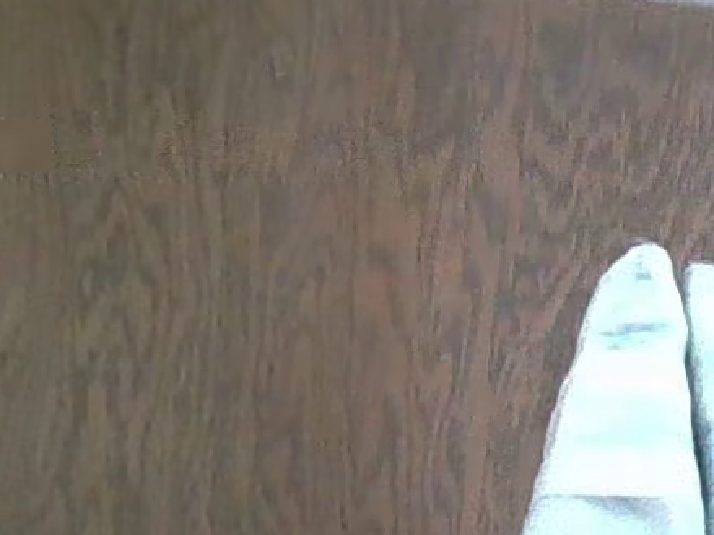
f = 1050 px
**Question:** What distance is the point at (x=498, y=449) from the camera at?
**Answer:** 61.0 centimeters

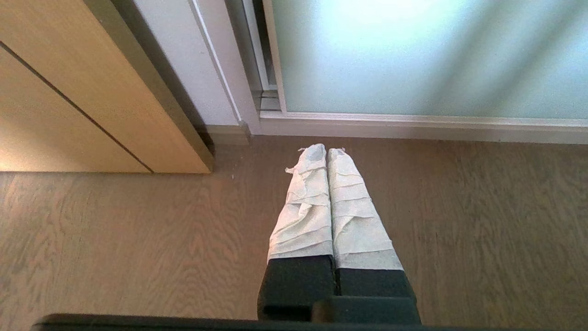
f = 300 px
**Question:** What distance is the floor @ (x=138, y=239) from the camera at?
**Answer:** 73.9 centimeters

